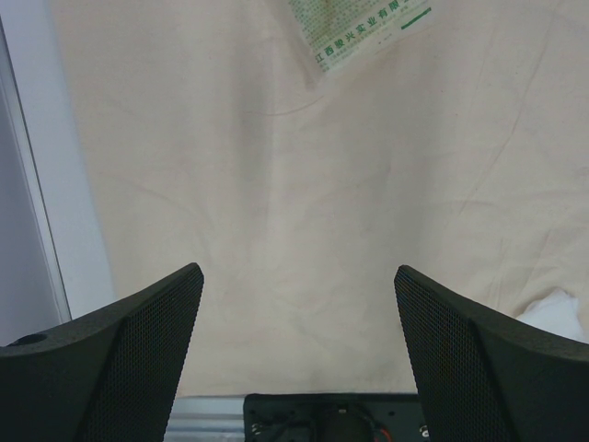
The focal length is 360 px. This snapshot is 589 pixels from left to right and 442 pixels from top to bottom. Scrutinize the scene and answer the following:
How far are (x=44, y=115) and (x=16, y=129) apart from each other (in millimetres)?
33

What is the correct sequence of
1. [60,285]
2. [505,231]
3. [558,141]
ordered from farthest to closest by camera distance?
[60,285] → [505,231] → [558,141]

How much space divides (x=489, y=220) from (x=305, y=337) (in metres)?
0.190

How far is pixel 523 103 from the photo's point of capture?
0.264 m

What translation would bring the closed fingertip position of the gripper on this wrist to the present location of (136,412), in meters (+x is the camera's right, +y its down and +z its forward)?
(-0.042, 0.029, -0.056)

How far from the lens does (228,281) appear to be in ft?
1.035

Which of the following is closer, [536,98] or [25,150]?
[536,98]

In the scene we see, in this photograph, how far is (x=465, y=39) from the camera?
24.9 cm

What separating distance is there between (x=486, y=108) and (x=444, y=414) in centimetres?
23.7

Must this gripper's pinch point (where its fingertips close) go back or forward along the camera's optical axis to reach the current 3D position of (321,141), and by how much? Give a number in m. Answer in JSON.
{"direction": "forward", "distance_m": 0.125}

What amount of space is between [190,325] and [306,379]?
9.71 inches

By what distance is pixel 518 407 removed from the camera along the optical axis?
0.219ft

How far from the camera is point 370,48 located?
22.6 cm

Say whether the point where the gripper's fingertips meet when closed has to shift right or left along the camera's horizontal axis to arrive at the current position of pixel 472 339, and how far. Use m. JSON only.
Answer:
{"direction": "right", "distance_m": 0.042}

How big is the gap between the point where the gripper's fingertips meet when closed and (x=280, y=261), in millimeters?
161

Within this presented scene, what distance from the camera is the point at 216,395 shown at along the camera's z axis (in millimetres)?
360

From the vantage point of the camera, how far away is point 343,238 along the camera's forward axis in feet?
0.988

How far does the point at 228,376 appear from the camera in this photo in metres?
0.350

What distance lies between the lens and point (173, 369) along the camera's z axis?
118 millimetres

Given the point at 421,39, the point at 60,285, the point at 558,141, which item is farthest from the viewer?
the point at 60,285

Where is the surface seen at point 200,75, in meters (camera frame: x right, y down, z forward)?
(-0.073, -0.108, 0.259)

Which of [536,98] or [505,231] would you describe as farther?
[505,231]

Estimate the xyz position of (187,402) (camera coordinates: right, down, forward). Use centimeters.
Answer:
(-11.6, 18.3, 36.4)

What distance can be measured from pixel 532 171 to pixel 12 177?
43.3cm

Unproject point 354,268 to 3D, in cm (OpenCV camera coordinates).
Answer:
(4.7, 3.9, 31.0)

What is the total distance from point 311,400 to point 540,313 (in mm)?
232

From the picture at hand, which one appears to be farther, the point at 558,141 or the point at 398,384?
the point at 398,384
